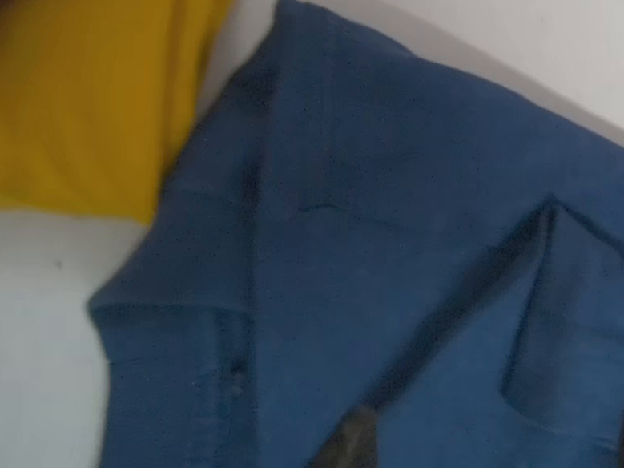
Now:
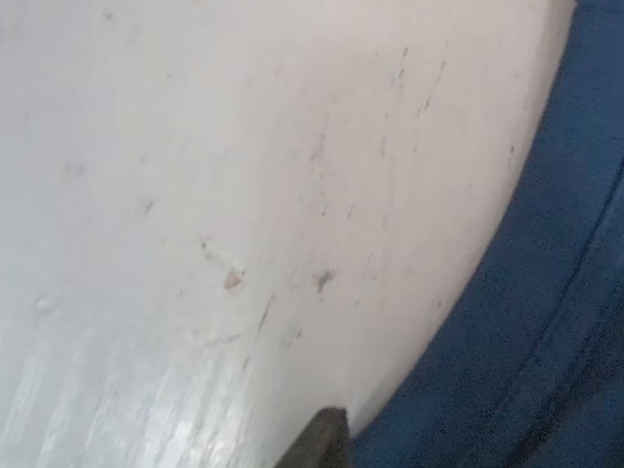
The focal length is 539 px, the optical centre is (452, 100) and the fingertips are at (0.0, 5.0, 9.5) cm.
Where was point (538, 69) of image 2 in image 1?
[106, 399]
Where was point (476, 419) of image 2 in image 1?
out of view
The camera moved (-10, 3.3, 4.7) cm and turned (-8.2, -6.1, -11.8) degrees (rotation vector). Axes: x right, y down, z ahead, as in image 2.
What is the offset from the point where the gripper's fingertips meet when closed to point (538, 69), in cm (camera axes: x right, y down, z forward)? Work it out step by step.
In image 1: (106, 399)
Lens distortion: small
Without the rotation = (106, 399) rotated by (8.2, 6.1, 11.8) degrees = (158, 230)
Parallax in x = 158 - 538 = -380 px
Pixels from centre = 158 - 452 = -294 px
Depth = (focal length * move right - pixels from centre * move ahead) / parallax = (539 * (-10) - (-294) * 4.7) / (-380) = (-5390 - (-1381.8)) / (-380) = -4008.2 / (-380) = 10.5 cm
Right of the camera = (x - centre x) * depth / focal length = (538 - 452) * 10.5 / 539 = 1.7 cm
Down from the camera = (y - centre y) * depth / focal length = (69 - 100) * 10.5 / 539 = -0.6 cm
From the fingertips = (right, down, depth) - fingertips = (1.7, -0.6, 10.5) - (0.0, 5.0, 9.5) = (1.7, -5.6, 1.0) cm
If I closed now, would that point be between the fingertips? no
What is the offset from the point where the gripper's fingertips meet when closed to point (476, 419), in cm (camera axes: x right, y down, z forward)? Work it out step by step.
In image 1: out of view, so can't triangulate
Estimated depth ~ 10.2 cm
Right of the camera ~ 0.4 cm
Down from the camera ~ 5.6 cm
From the fingertips = (right, down, depth) - fingertips = (0.4, 5.6, 10.2) - (0.0, 5.0, 9.5) = (0.4, 0.6, 0.7) cm
If I closed now, would that point be between the fingertips? yes
